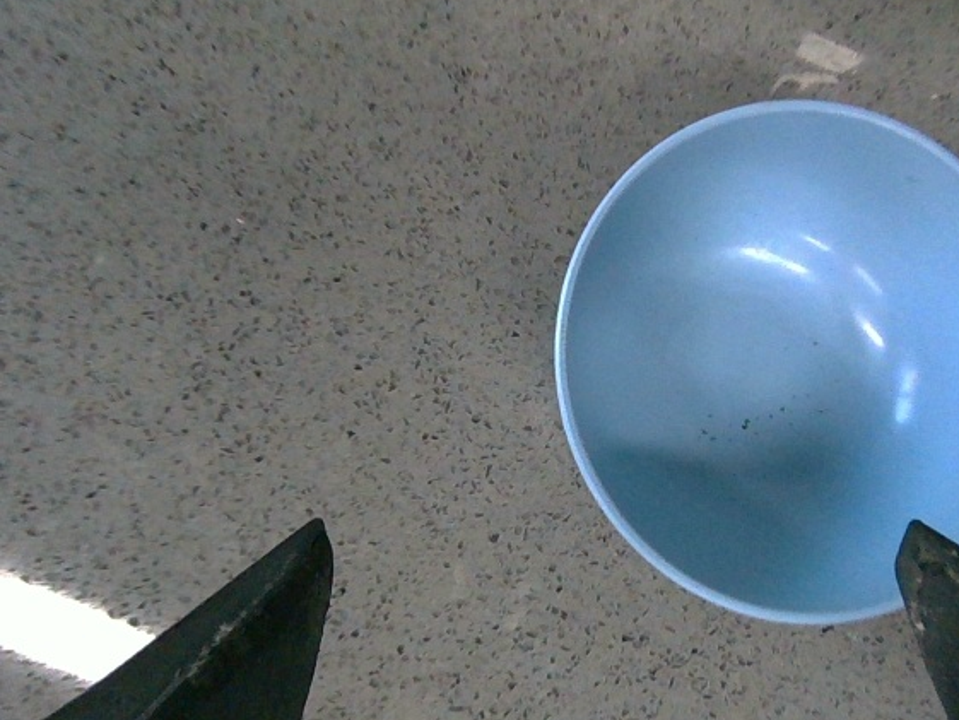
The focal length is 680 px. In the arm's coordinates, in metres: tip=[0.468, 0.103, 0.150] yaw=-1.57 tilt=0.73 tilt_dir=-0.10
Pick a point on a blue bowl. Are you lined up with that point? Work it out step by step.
Blue bowl: pixel (807, 348)
Where the gripper would land if lowered straight down: (532, 542)
Error right in the image ≈ 0.091 m
Error up in the image ≈ 0.067 m
Image right, in the arm's axes = (cos(yaw), sin(yaw)) = (cos(-1.57), sin(-1.57)) = (0.001, -1.000)
Image up, in the arm's axes = (-sin(yaw), cos(yaw)) = (1.000, 0.001)
Move = error right · image right + error up · image up = 0.091 · (0.001, -1.000) + 0.067 · (1.000, 0.001) = (0.067, -0.091) m
New position = tip + move = (0.468, 0.103) + (0.067, -0.091) = (0.535, 0.012) m
Length of the move = √(0.067² + (-0.091)²) = 0.113 m
Lined up (within 0.02 m)? 0.113 ≥ 0.02, so no
